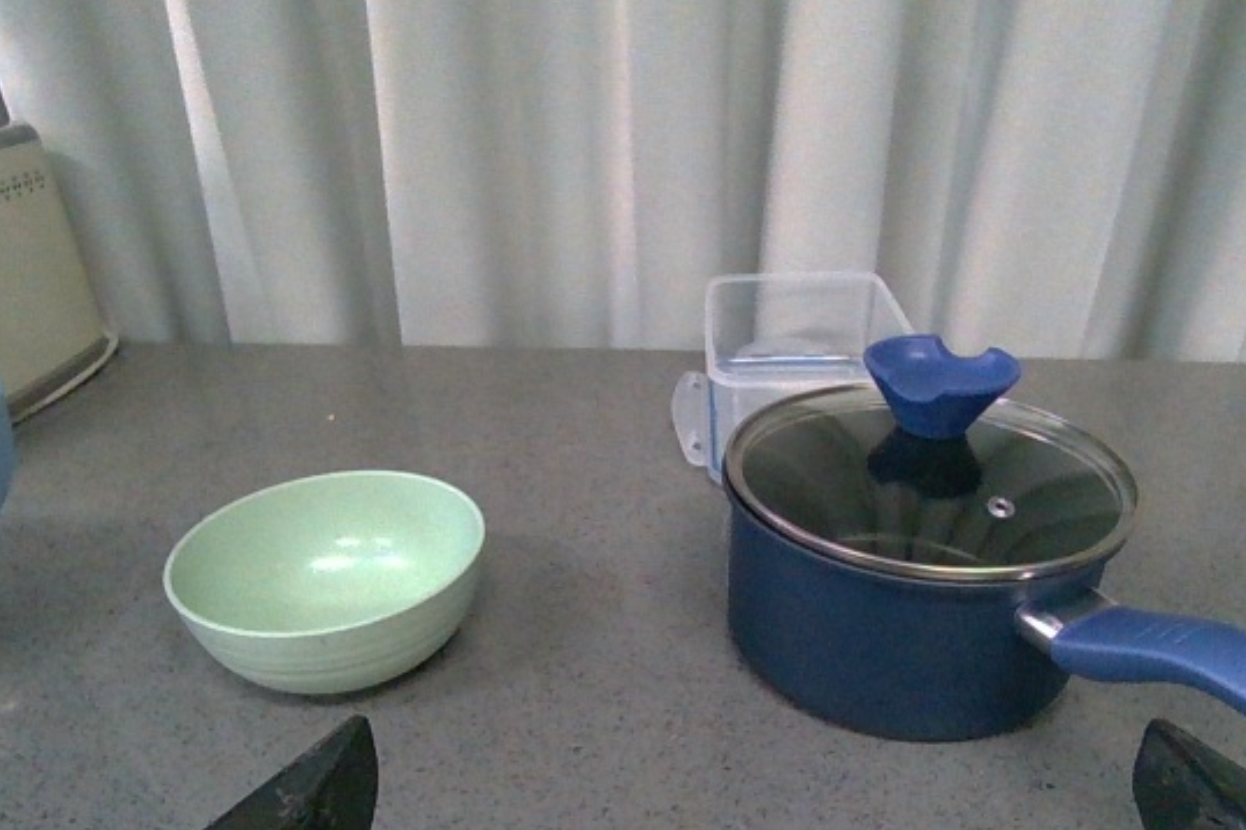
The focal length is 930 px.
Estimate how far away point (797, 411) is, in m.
0.430
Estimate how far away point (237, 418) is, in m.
0.649
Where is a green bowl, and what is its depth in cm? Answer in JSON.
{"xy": [323, 583], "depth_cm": 44.9}
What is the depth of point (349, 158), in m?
0.722
